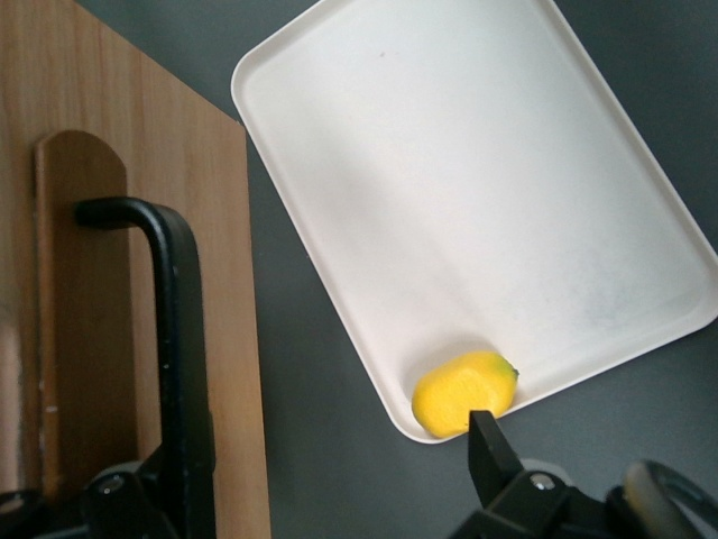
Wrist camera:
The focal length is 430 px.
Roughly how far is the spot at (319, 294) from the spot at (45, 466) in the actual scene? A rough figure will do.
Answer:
0.28 meters
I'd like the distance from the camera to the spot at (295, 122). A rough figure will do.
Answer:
0.40 meters
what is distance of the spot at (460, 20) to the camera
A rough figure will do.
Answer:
0.36 meters
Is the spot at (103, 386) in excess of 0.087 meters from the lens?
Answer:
yes
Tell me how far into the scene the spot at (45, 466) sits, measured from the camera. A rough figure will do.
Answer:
0.11 meters
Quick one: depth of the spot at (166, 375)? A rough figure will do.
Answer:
0.11 meters
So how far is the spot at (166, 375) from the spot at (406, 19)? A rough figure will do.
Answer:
0.37 meters
